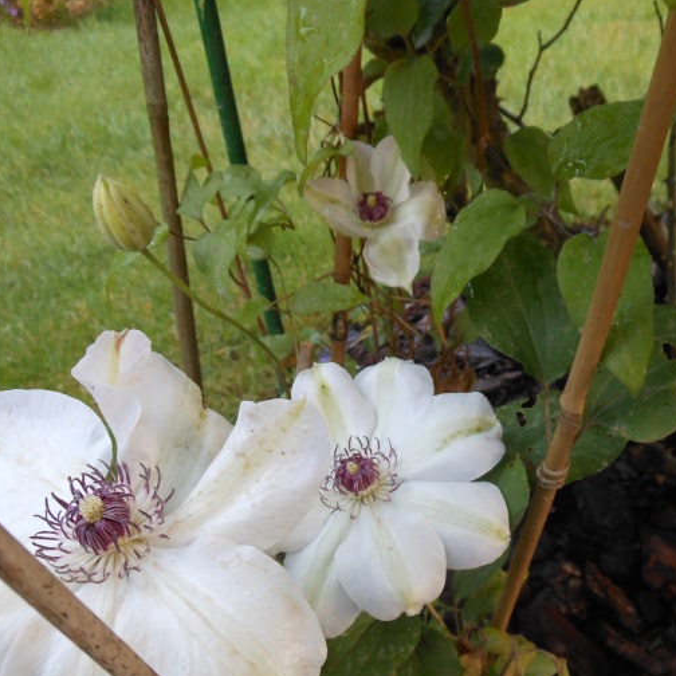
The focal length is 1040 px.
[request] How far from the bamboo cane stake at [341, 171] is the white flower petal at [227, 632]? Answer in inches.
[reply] 11 inches.
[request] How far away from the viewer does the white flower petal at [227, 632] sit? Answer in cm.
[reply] 32 centimeters.
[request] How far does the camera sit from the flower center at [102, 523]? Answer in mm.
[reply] 341 millimeters.
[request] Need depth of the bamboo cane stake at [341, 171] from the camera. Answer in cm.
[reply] 53 centimeters.
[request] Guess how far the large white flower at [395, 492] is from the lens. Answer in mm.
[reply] 416 millimeters.
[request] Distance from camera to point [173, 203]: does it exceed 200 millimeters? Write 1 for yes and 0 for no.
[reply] 1
